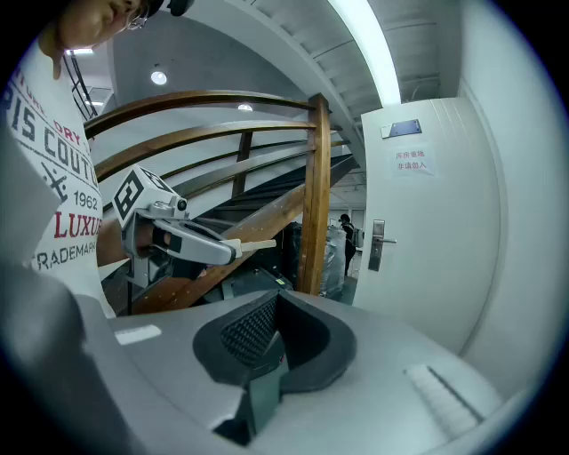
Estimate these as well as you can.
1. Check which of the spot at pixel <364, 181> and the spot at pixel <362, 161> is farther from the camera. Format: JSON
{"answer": "spot at pixel <364, 181>"}
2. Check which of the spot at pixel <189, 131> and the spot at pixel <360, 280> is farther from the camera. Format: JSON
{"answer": "spot at pixel <360, 280>"}
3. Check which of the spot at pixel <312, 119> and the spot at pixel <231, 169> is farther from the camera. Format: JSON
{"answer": "spot at pixel <312, 119>"}
